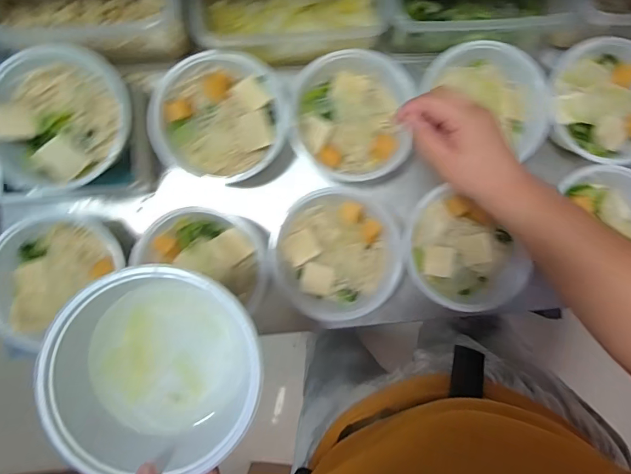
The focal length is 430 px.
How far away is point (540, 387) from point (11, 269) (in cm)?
65.1

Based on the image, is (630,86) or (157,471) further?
(630,86)

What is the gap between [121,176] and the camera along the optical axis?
567 millimetres

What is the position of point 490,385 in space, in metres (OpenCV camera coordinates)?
(0.185, 0.156, 0.451)

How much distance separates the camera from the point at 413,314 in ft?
2.056

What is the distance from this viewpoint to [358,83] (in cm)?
55.6

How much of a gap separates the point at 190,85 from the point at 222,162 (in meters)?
0.107

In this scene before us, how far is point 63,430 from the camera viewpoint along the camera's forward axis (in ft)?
1.242

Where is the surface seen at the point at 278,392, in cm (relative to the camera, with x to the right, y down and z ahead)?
(-11.0, 47.0, 134.1)

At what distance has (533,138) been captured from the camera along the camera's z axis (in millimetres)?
545

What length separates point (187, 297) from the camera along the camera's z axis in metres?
0.445

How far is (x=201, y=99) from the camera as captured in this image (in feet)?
1.865

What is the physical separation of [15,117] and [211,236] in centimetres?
26.2

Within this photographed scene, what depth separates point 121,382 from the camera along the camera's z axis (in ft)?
1.467

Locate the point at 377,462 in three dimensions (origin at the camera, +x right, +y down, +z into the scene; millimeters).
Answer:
(45, 160, 312)

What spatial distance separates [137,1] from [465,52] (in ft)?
1.371

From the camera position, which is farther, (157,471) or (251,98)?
(251,98)

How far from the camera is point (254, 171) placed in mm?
554

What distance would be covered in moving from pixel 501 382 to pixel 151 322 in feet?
1.220

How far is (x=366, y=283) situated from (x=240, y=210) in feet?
1.609
